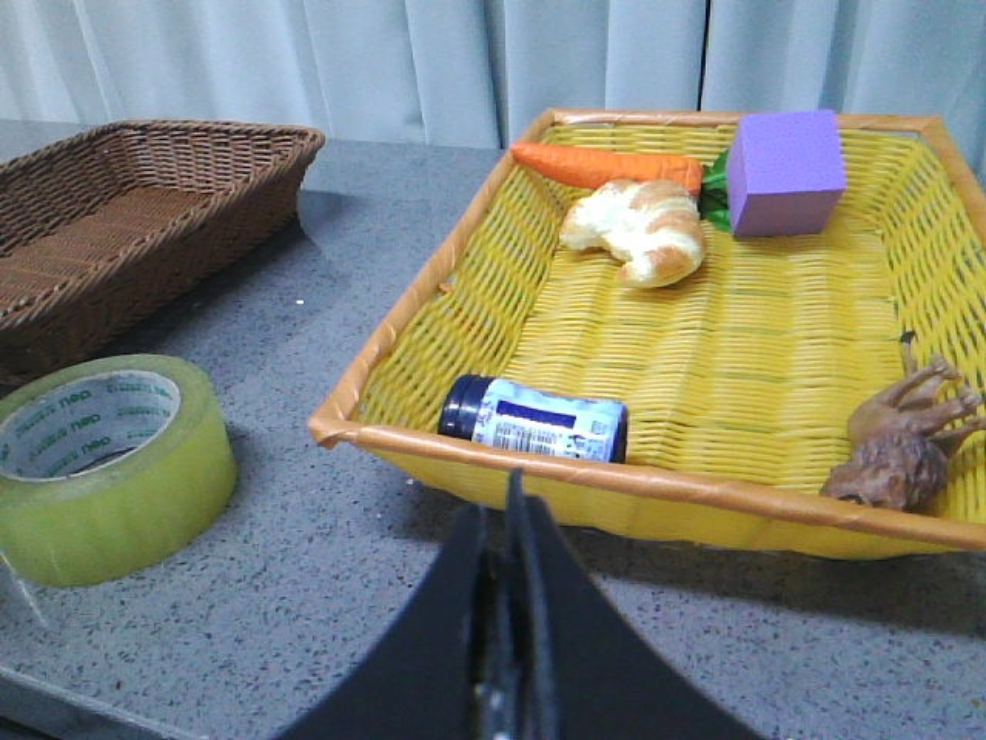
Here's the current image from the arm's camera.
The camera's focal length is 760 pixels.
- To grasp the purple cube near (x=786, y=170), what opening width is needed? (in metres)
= 0.08
